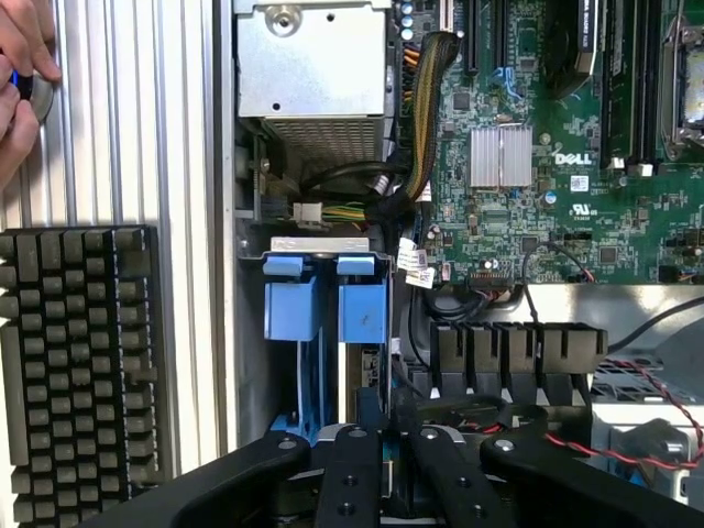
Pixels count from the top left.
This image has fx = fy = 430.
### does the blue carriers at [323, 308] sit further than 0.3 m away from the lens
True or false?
False.

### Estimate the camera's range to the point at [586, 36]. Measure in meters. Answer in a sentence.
The point at [586, 36] appears at a camera distance of 0.249 m.

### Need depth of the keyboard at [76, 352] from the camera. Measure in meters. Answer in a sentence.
The image puts the keyboard at [76, 352] at a depth of 0.337 m.

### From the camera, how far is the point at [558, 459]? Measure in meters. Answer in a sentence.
The depth of the point at [558, 459] is 0.093 m.

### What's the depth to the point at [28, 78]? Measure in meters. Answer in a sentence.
The depth of the point at [28, 78] is 0.342 m.

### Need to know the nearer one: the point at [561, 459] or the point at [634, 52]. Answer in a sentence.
Of the point at [561, 459] and the point at [634, 52], the camera is closer to the point at [561, 459].

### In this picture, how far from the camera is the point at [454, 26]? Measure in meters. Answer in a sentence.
From the look of it, the point at [454, 26] is 0.314 m from the camera.

